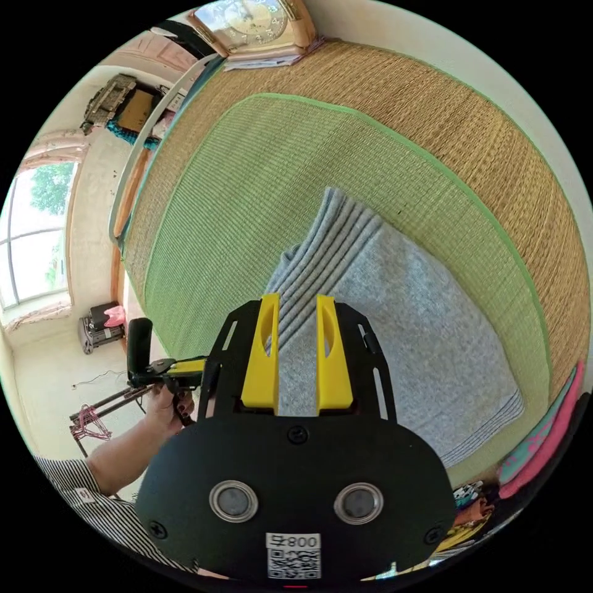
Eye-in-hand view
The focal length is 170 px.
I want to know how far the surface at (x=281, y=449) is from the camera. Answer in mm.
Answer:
about 40 millimeters
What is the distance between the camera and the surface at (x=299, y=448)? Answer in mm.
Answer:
about 41 millimeters
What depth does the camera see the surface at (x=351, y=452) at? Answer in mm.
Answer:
about 39 millimeters
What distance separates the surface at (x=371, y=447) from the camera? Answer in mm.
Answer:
about 40 millimeters
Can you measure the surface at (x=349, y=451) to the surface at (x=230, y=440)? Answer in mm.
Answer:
about 37 millimeters
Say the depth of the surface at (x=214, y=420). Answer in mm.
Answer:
about 46 millimeters
